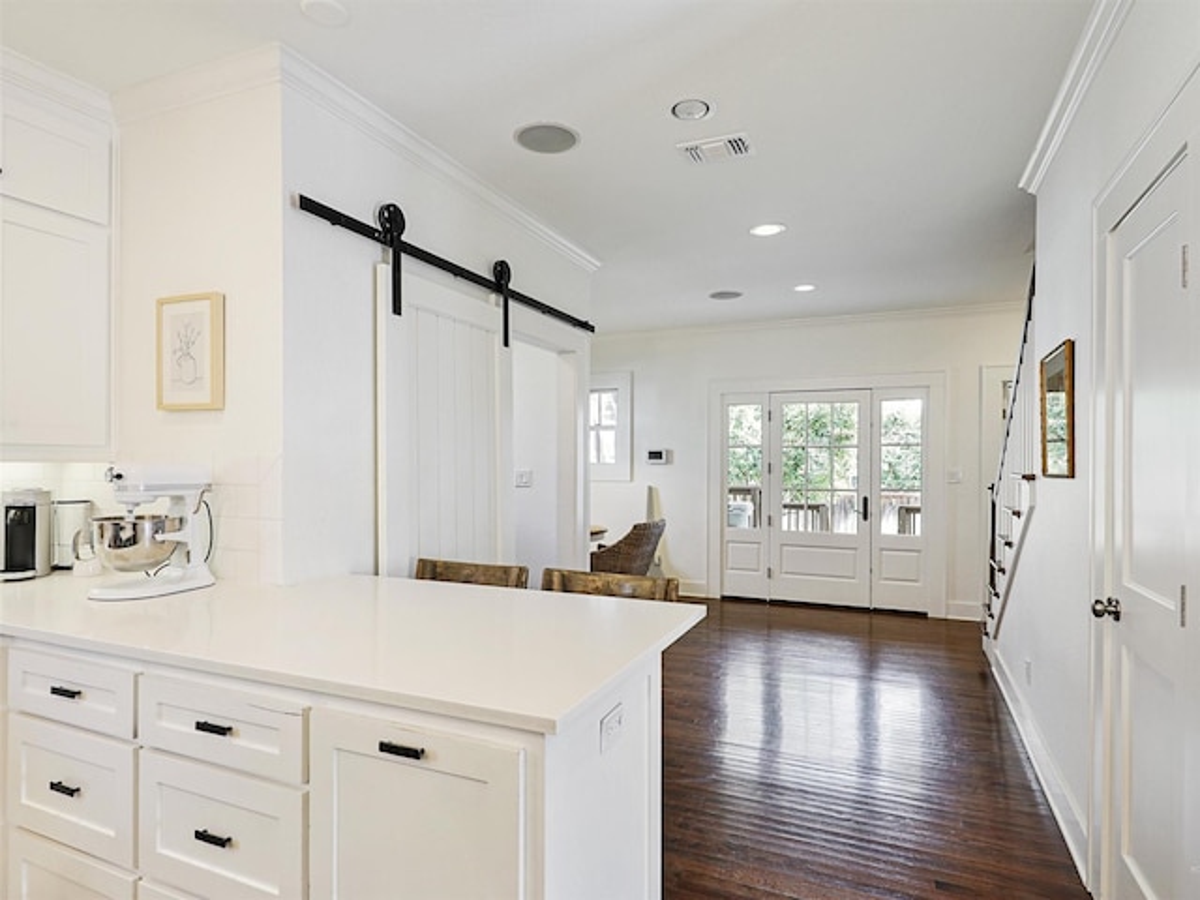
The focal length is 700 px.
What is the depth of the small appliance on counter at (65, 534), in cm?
251.9
